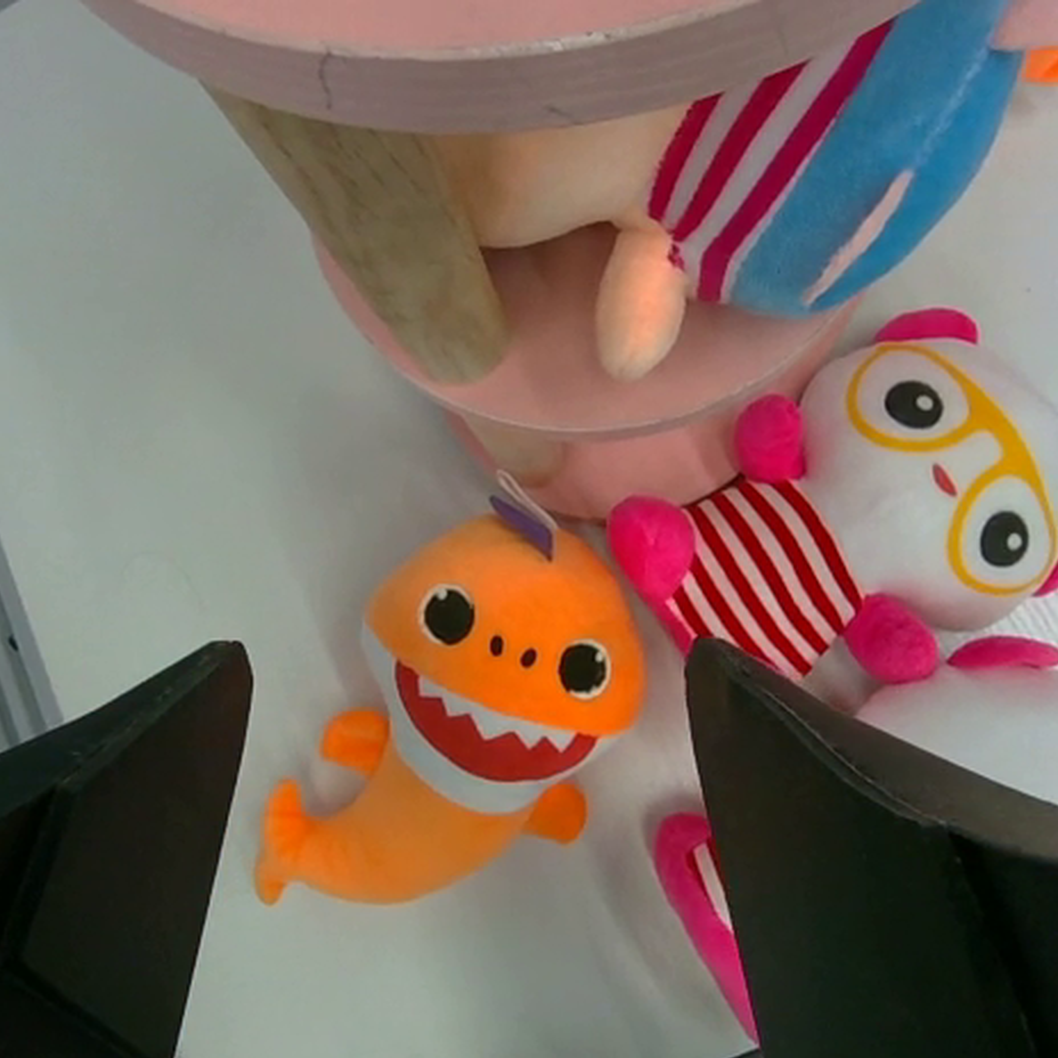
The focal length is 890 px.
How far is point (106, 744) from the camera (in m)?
0.097
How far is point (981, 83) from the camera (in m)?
0.176
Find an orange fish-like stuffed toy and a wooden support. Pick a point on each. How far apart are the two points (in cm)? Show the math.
Orange fish-like stuffed toy: at (505, 655), depth ≈ 34.5 cm
Wooden support: at (372, 194), depth ≈ 15.6 cm
Gap across the image ≈ 10.8 cm
Depth gap = 34.5 − 15.6 = 18.9 cm
Total distance = √(gap across the image² + depth gap²) = √(10.8² + 18.9²) = 21.8 cm
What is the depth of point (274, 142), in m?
0.139
